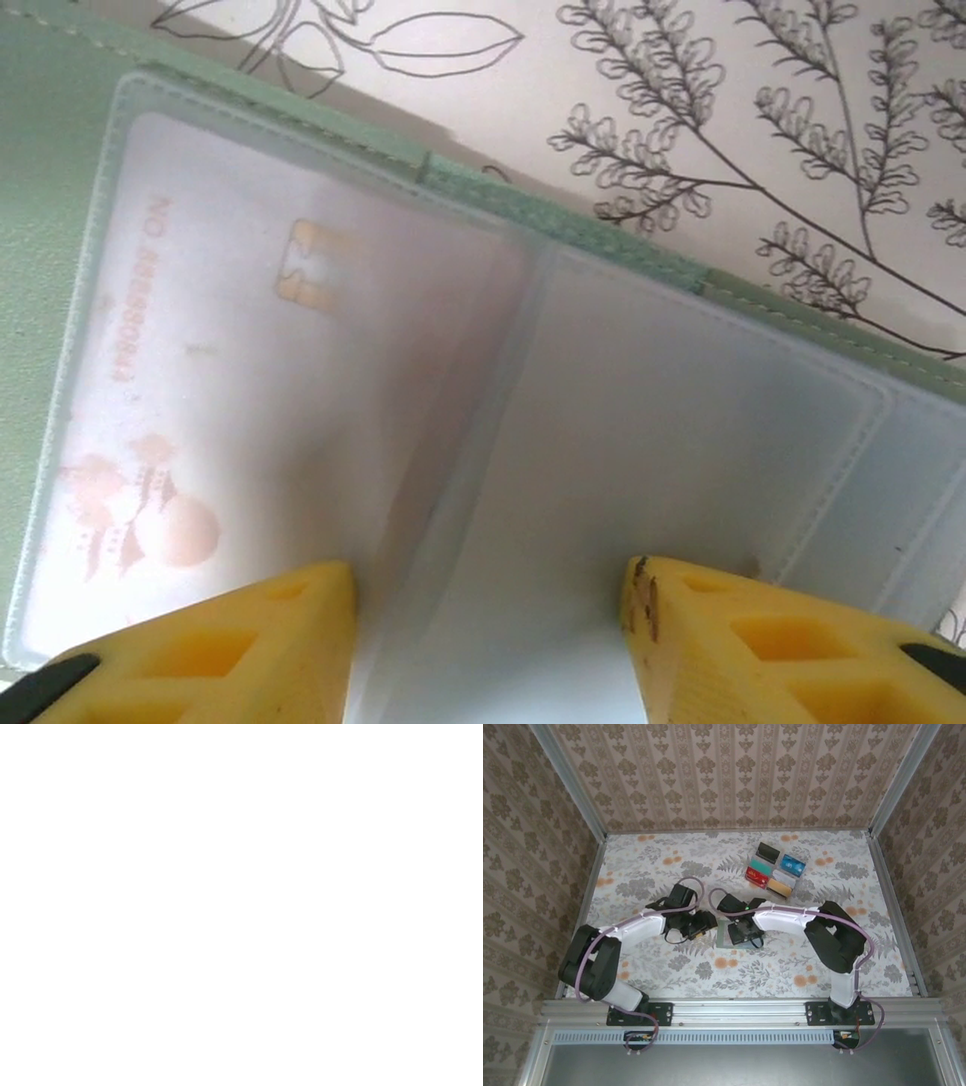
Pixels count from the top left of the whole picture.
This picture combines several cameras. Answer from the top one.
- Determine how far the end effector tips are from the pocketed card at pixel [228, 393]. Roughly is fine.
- 5 cm.
